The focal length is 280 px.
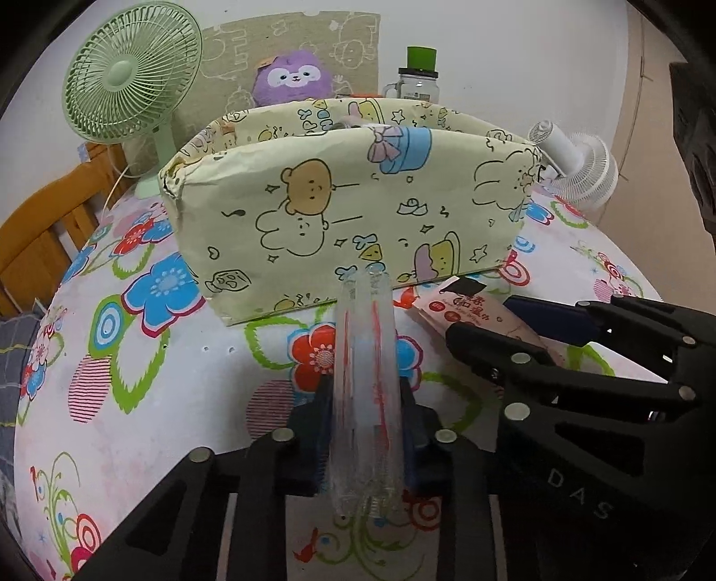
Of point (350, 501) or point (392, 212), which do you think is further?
point (392, 212)

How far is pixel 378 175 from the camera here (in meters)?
0.10

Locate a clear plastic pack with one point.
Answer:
[365,380]

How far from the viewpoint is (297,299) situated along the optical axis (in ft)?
0.47

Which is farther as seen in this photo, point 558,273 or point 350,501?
point 558,273

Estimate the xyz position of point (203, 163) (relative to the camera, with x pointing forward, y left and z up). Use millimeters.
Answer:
(76, 56, 53)

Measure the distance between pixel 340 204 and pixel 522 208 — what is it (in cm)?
11.7

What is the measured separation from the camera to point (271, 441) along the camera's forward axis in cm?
7.2

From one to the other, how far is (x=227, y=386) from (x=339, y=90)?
580 millimetres

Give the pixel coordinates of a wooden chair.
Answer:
[49,224]

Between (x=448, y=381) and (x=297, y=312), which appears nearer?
(x=448, y=381)

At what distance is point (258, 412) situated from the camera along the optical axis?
0.12 meters

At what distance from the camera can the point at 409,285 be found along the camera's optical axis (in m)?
0.17

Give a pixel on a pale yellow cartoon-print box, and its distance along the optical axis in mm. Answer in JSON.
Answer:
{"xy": [354, 215], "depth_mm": 114}

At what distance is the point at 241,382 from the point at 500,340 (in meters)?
0.12

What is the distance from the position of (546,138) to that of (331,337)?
719mm

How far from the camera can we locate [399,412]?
9.1 cm

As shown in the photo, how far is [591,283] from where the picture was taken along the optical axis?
184mm

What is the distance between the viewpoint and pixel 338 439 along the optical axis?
89 millimetres

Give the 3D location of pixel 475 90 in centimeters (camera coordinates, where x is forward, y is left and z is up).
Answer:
(47.6, -28.6, 55.7)

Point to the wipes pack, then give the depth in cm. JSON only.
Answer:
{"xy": [466, 313], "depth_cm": 13.3}
